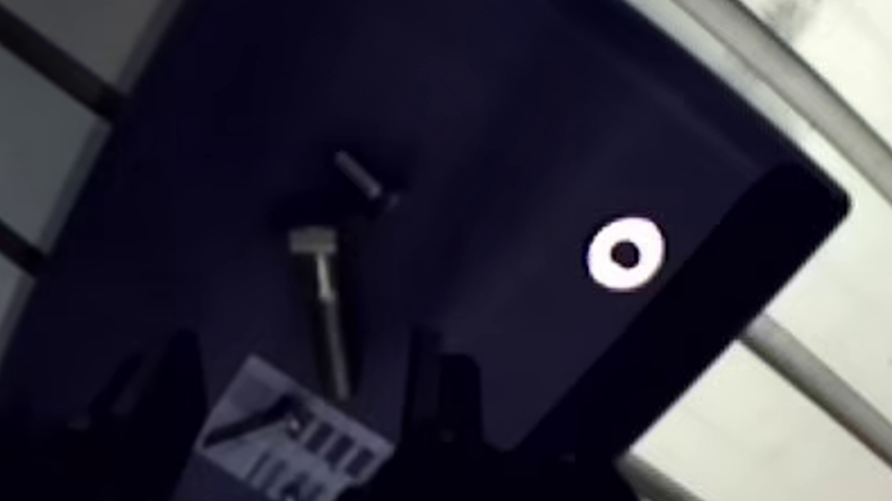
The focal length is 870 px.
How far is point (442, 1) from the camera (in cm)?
17.0
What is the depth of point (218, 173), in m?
0.187
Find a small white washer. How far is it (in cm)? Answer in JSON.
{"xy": [632, 230], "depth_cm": 18.9}
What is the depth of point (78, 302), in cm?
19.7
